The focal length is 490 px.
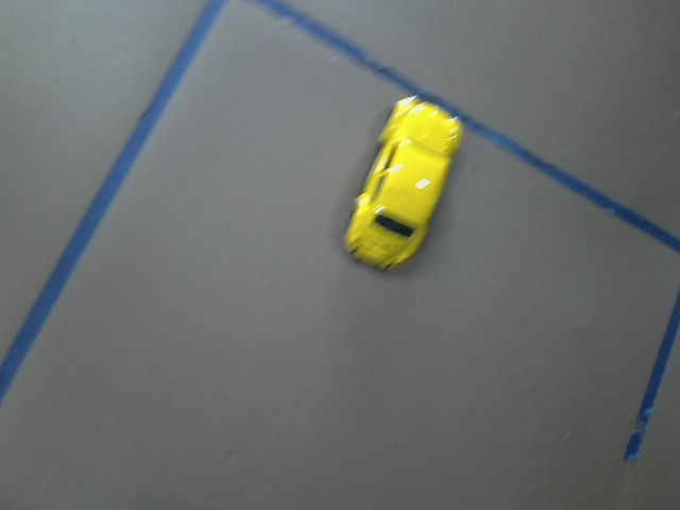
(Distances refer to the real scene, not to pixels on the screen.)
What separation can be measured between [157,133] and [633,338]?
357mm

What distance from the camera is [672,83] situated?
0.383 m

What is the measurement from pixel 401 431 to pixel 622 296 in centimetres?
19.1

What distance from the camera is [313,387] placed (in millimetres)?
308

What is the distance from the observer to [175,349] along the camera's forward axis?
0.959ft

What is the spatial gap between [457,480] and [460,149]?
8.75 inches

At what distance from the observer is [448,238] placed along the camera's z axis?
1.101 ft

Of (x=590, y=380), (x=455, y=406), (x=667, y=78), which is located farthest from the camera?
(x=667, y=78)

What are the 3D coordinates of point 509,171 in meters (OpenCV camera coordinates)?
(0.120, -0.060, 0.348)

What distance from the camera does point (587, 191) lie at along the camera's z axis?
1.179 ft

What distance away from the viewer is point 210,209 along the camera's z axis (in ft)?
1.000

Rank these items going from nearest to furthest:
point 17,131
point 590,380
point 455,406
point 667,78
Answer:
point 17,131 < point 455,406 < point 590,380 < point 667,78

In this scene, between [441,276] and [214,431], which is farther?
[441,276]

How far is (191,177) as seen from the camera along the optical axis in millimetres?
304

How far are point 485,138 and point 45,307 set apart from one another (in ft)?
0.981

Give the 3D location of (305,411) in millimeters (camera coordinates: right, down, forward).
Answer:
(-21, 96, 305)

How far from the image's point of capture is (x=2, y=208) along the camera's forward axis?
279mm

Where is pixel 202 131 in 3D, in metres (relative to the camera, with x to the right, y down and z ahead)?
(-0.086, -0.079, 0.308)

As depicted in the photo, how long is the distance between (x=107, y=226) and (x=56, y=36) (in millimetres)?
118

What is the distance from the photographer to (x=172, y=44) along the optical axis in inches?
12.09

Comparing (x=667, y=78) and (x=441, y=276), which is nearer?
(x=441, y=276)

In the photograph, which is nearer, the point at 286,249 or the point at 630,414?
the point at 286,249

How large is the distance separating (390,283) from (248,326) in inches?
3.77
